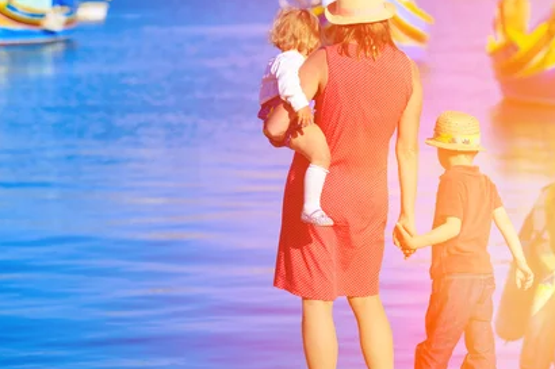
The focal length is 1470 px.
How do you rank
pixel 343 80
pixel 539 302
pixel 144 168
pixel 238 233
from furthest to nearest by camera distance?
pixel 144 168
pixel 238 233
pixel 539 302
pixel 343 80

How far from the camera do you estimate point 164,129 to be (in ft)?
104

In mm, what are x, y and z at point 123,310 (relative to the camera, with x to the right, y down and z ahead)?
(-1514, 1241, 14554)

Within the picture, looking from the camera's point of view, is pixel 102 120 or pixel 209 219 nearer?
pixel 209 219

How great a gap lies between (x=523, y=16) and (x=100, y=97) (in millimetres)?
11319

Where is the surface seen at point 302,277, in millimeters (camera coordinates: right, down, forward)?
(103, 385, 6053)

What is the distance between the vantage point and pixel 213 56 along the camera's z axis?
5498 centimetres

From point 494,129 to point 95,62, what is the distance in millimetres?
23853

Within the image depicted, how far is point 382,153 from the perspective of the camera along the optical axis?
241 inches

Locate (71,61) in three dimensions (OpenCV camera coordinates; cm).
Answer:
(-733, -438, 5255)

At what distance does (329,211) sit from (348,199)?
0.09 m

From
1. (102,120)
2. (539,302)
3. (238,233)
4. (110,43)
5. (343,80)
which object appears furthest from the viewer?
(110,43)

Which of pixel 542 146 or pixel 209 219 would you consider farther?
pixel 542 146

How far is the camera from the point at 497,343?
12.9 m

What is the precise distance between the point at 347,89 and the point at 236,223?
1338cm

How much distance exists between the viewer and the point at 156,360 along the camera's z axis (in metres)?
12.6

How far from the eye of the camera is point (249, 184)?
75.2ft

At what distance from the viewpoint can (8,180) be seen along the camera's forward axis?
24038 mm

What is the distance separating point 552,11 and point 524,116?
3794mm

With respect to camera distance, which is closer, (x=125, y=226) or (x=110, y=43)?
(x=125, y=226)

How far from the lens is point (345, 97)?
6.02 metres

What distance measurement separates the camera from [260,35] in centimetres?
6591

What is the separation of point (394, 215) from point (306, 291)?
1323 centimetres
